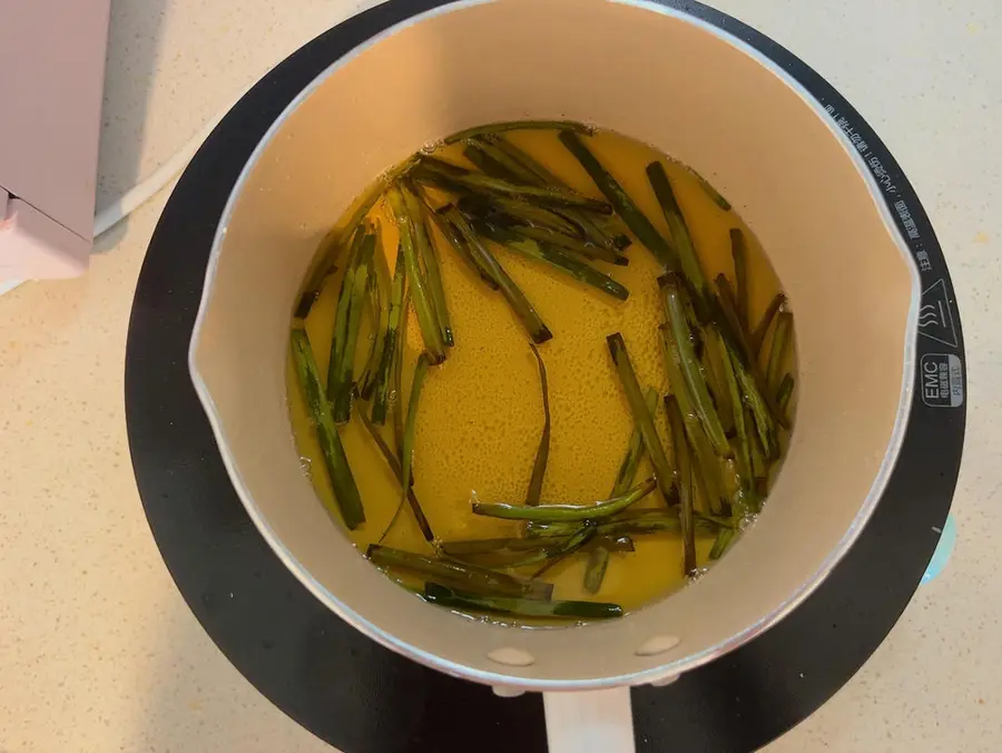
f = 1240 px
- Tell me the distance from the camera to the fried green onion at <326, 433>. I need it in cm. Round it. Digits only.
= 36
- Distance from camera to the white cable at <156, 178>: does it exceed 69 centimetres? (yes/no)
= No
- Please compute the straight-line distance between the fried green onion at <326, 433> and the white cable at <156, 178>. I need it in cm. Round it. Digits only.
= 11
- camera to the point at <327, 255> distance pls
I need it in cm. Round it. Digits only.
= 38
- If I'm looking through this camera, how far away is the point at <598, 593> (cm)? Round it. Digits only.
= 36
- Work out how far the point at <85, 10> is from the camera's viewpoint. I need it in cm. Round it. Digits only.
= 39
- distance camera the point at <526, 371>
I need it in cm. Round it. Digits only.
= 39
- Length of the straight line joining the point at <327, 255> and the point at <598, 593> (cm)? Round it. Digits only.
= 13
